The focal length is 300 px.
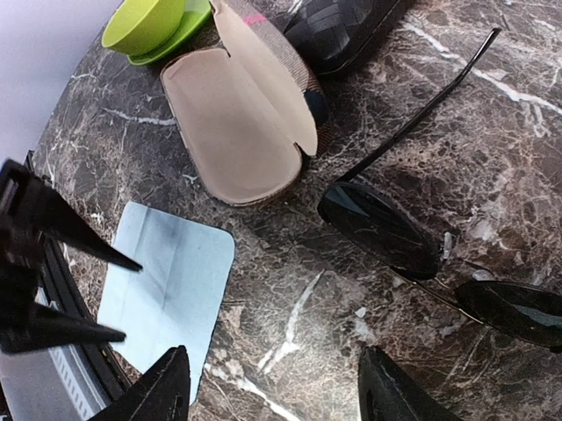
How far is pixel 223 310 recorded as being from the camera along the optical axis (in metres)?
0.186

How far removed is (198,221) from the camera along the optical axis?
0.211 metres

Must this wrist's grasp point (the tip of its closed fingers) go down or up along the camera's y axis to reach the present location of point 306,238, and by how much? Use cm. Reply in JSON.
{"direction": "up", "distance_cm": 3.7}

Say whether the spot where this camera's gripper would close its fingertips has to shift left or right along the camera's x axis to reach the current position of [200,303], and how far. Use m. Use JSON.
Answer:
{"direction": "left", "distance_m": 0.050}

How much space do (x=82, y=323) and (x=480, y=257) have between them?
0.228 meters

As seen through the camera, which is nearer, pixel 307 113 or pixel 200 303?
pixel 307 113

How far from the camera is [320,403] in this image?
0.143 metres

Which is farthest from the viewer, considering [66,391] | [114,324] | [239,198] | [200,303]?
[66,391]

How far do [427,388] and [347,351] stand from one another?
48 mm

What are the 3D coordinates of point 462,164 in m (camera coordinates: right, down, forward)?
(0.100, -0.025, 0.136)

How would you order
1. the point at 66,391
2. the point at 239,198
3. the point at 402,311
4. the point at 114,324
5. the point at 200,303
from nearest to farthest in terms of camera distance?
1. the point at 402,311
2. the point at 239,198
3. the point at 200,303
4. the point at 114,324
5. the point at 66,391

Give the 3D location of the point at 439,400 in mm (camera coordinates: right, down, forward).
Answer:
(84, 95, 115)

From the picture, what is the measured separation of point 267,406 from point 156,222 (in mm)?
162

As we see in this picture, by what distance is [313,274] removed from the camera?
0.163 meters

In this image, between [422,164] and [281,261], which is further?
[281,261]

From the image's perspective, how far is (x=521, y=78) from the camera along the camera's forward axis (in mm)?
125

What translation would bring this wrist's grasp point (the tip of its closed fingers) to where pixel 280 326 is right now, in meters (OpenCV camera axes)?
(0.004, 0.015, 0.072)

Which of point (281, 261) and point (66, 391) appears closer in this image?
point (281, 261)

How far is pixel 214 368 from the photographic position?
0.179m

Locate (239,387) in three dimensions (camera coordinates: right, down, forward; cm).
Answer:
(-2.1, 11.1, 16.8)

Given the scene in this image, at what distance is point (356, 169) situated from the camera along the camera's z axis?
0.148 meters

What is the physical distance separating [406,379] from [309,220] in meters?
0.112

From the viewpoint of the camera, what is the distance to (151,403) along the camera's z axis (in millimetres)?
64

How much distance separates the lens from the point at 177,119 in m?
0.189

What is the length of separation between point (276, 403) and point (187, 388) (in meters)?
0.086

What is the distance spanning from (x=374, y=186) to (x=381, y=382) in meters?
0.108

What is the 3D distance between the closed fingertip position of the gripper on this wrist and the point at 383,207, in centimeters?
7.1
